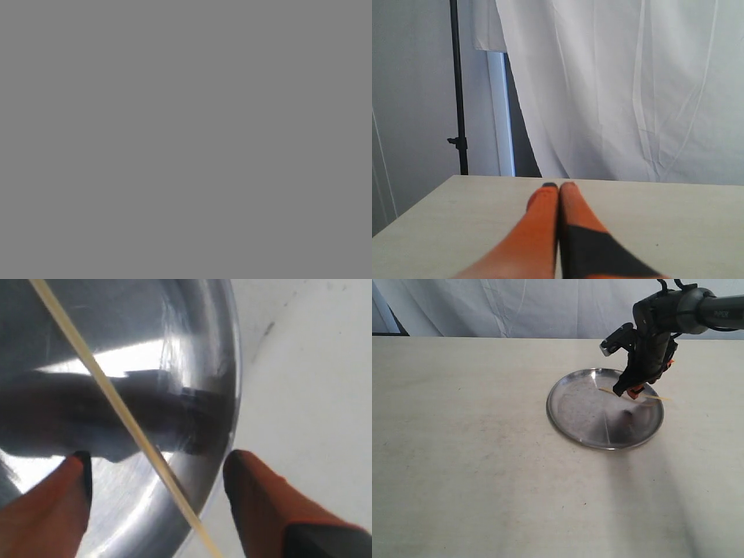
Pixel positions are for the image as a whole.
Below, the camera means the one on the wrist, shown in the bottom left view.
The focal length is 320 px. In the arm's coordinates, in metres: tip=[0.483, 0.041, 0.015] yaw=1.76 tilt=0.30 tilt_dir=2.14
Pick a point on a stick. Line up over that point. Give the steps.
Stick: pixel (98, 375)
Going straight down, the gripper lands at: (144, 441)
Error right in the image ≈ -0.020 m
Error up in the image ≈ 0.031 m
Image right, in the arm's axes = (cos(yaw), sin(yaw)) = (cos(1.76), sin(1.76)) = (-0.188, 0.982)
Image up, in the arm's axes = (-sin(yaw), cos(yaw)) = (-0.982, -0.188)
Move = error right × image right + error up × image up = -0.020 × (-0.188, 0.982) + 0.031 × (-0.982, -0.188) = (-0.027, -0.025) m
Target = tip + move = (0.483, 0.041) + (-0.027, -0.025) = (0.456, 0.016) m
Distance to move = √((-0.027)² + (-0.025)²) = 0.037 m
Already lined up (within 0.02 m)? 0.037 ≥ 0.02, so no
